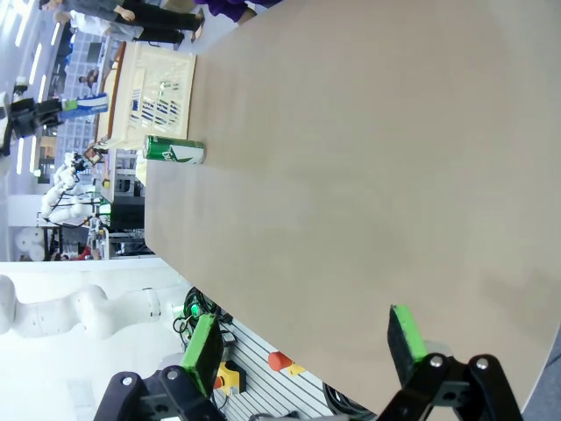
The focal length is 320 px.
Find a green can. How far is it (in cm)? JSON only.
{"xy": [173, 149], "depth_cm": 60.2}
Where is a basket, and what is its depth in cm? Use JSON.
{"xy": [159, 88], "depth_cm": 67.3}
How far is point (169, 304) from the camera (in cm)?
86.3
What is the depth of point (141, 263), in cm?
171.0
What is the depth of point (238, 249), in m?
0.55
